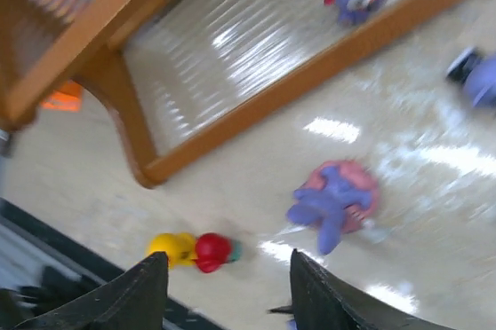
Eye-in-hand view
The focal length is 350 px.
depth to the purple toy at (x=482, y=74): 21.5 cm
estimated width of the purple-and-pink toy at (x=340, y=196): 6.0 cm
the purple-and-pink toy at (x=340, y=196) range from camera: 26.2 cm
